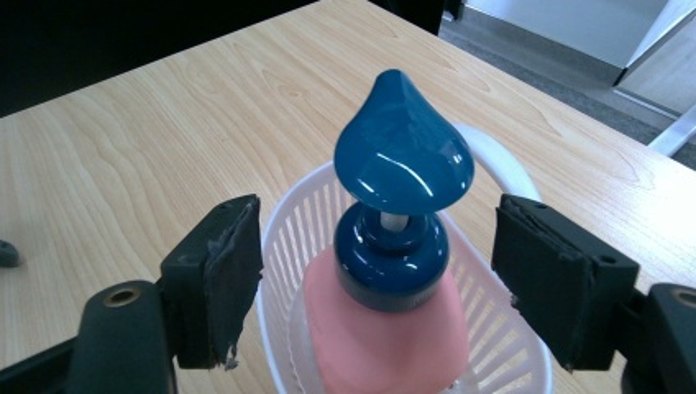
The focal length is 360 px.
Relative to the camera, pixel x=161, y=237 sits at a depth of 27 centimetres.
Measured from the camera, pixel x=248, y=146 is 33 centimetres away.
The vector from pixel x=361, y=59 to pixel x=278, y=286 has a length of 32 centimetres.
